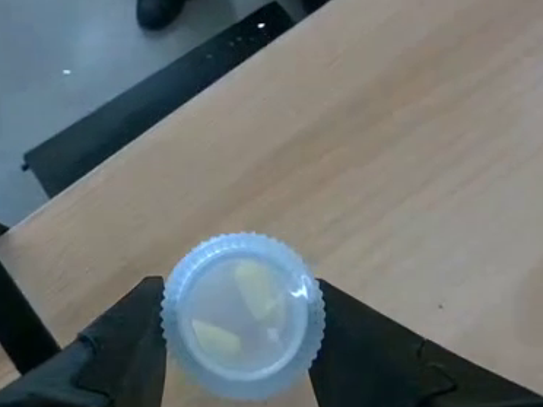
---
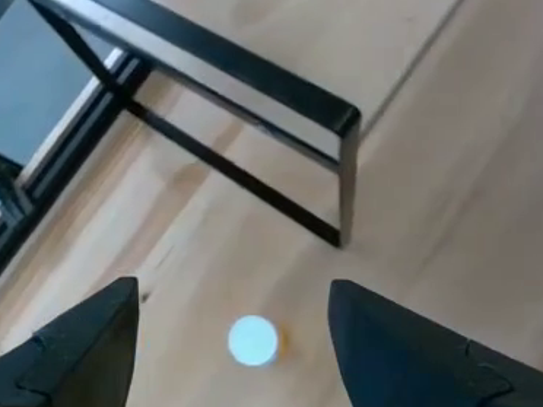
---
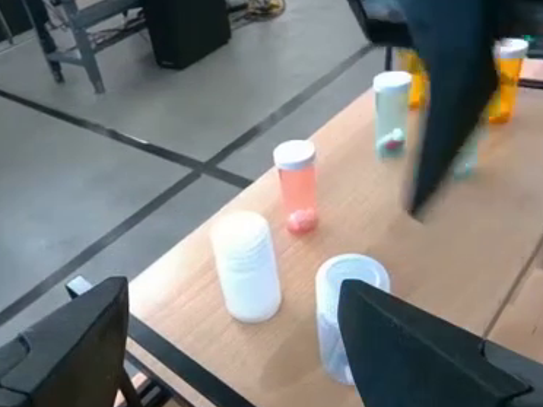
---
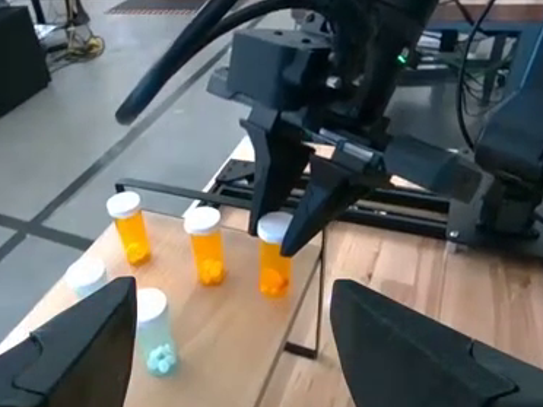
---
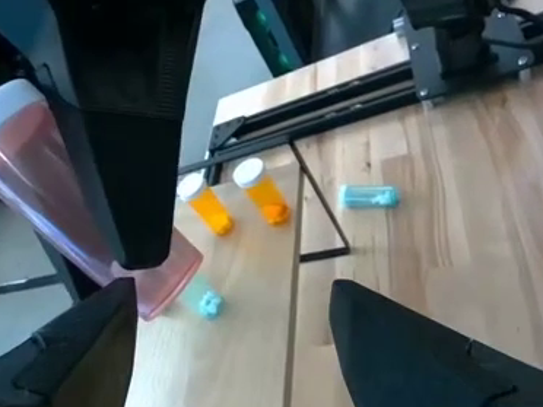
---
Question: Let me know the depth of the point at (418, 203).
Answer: 55.1 cm.

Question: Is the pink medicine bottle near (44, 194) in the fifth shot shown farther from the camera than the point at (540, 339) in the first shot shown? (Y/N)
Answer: N.

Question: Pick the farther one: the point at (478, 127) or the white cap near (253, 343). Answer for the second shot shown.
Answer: The point at (478, 127).

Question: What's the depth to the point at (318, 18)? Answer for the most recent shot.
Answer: 245.0 cm.

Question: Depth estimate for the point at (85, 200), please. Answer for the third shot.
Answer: 220.0 cm.

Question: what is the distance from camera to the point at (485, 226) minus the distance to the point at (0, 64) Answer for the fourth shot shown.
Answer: -228.7 cm.

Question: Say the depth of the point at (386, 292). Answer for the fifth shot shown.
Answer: 49.7 cm.

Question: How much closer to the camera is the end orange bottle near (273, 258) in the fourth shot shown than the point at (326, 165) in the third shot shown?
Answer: 6.7 cm.

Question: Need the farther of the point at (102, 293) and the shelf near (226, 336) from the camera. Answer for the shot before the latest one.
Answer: The shelf near (226, 336).

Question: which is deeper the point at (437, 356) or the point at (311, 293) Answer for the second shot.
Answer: The point at (311, 293).

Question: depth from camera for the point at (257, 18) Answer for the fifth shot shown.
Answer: 200.9 cm.

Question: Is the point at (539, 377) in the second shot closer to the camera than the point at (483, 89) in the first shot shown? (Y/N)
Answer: Y.

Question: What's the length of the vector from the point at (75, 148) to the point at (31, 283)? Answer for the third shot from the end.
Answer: 114.2 cm.

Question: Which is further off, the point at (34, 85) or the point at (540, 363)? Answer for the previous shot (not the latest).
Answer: The point at (34, 85).

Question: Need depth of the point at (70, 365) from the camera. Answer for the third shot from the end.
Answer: 6.3 cm.

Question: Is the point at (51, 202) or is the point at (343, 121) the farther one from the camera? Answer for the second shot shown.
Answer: The point at (51, 202).

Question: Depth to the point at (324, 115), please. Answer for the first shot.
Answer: 16.8 cm.

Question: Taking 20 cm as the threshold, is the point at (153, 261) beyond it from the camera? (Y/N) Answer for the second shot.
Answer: Y.

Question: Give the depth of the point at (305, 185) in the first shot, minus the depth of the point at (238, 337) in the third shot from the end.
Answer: -10.5 cm.

